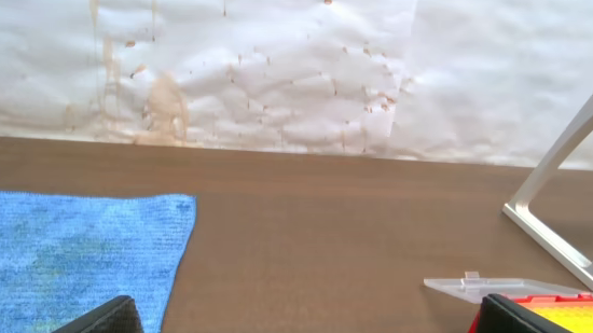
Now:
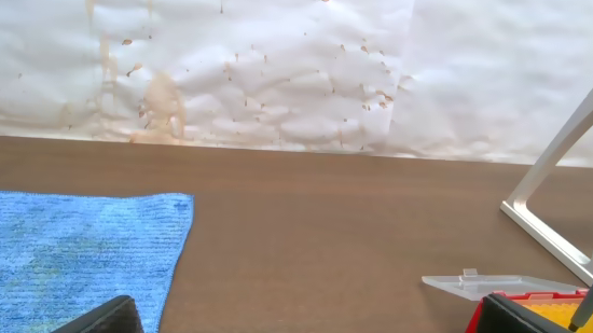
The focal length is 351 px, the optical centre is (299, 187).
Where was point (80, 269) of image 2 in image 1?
[82, 270]
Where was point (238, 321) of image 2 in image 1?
[240, 323]
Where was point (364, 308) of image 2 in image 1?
[366, 310]
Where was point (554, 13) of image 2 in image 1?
[557, 16]
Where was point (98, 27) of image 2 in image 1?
[102, 29]
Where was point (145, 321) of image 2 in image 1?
[146, 322]
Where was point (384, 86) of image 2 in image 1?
[386, 89]
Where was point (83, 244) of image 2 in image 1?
[86, 244]
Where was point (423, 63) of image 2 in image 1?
[425, 65]
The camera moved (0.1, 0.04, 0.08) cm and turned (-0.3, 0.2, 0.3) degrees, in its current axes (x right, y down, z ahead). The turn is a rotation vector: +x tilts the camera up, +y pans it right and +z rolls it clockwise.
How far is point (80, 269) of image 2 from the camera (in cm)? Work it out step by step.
Match in image 1: (82, 270)
Lens distortion: small
Without the rotation = (82, 270) rotated by (0.3, -0.2, -0.3) degrees = (81, 269)
Shift in x = 81 - 80 = 1 px, too small to triangulate
Estimated depth ≈ 32.2 cm
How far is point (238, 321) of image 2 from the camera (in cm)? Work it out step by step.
Match in image 1: (240, 323)
Lens distortion: small
Without the rotation = (240, 323) rotated by (0.3, -0.2, -0.3) degrees = (240, 321)
Shift in x = 240 - 238 = 2 px, too small to triangulate
Estimated depth ≈ 29.7 cm
